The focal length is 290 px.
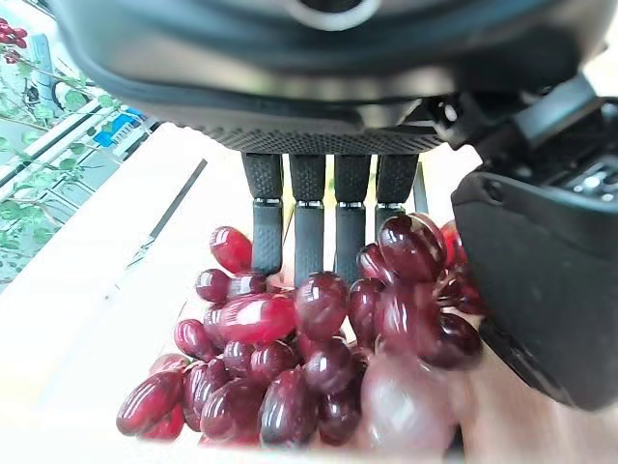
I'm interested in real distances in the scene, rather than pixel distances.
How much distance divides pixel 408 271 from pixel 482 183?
0.04m

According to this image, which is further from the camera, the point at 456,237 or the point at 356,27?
the point at 456,237

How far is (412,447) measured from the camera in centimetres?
7.7

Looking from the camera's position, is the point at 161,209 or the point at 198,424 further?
the point at 161,209

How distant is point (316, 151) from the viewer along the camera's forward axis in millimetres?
88

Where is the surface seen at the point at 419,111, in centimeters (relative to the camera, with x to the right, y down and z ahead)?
(2.1, -2.8, 6.4)

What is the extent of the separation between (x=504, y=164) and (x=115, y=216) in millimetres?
337

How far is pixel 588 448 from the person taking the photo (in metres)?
0.09

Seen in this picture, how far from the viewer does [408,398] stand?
3.04 inches

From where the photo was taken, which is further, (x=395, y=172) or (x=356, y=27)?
(x=395, y=172)

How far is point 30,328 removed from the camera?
0.700 feet

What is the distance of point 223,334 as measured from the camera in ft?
0.34

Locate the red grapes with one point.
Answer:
(298,358)

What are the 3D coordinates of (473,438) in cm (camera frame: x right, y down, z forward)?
(5.5, 7.2, 10.6)

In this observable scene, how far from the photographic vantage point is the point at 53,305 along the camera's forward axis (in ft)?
0.75

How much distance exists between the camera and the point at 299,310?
90 mm

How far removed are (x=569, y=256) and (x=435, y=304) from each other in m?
0.04

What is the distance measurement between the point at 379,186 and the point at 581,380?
9.1 centimetres
